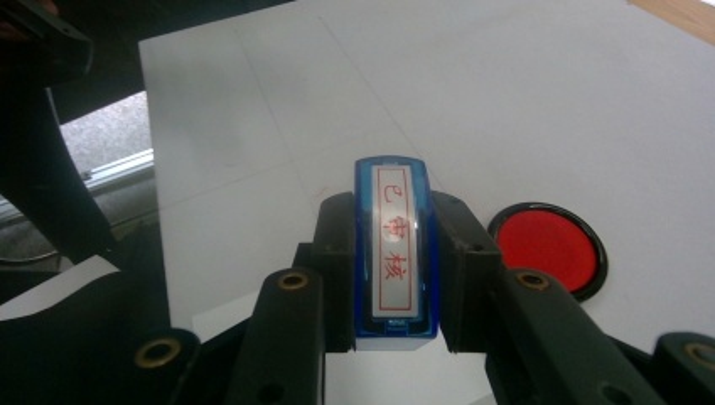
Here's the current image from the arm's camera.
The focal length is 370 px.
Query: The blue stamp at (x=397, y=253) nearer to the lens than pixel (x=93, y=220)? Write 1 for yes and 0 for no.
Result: 1
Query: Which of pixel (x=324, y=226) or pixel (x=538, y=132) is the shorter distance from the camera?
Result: pixel (x=324, y=226)
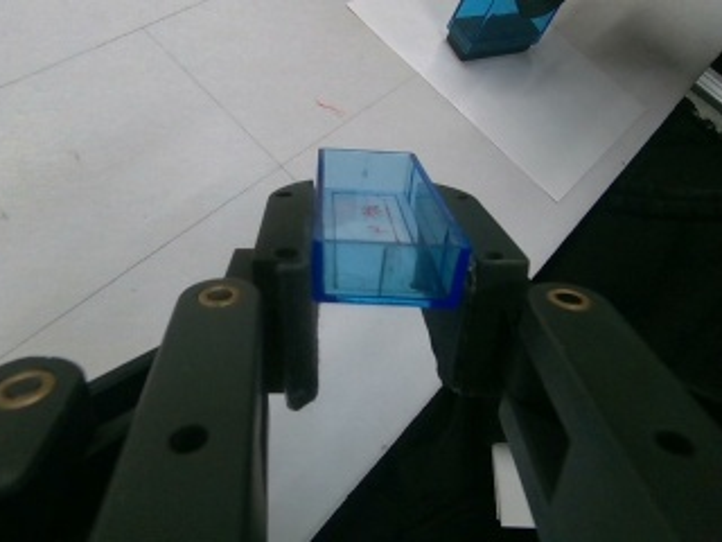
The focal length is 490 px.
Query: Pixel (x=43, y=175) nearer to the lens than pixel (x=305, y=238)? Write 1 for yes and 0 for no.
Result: 0
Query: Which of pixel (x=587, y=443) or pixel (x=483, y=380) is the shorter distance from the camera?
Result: pixel (x=587, y=443)
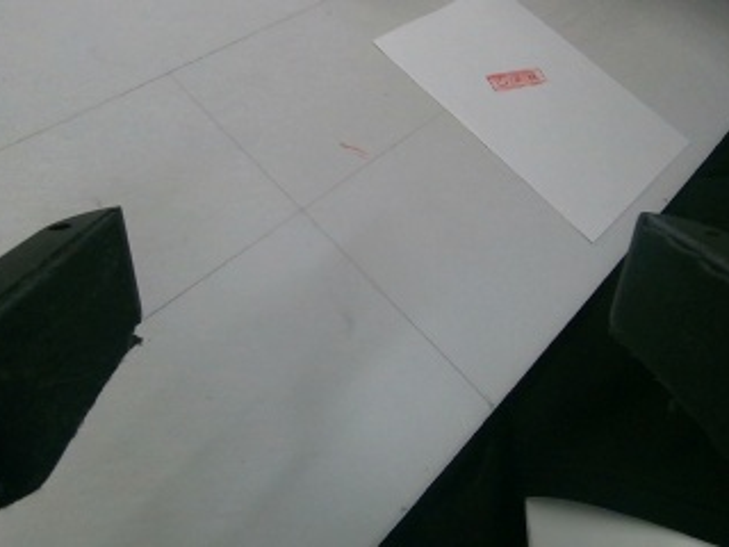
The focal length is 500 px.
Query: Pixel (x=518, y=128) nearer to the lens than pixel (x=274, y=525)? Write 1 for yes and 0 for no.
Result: 0
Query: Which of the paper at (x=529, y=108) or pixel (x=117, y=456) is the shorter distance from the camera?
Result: pixel (x=117, y=456)
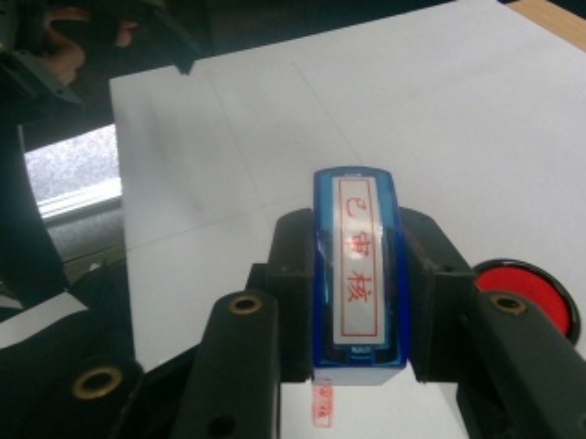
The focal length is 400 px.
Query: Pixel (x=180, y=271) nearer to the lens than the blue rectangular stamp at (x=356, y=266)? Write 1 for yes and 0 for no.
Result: 0
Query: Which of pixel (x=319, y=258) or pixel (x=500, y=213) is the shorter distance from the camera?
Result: pixel (x=319, y=258)
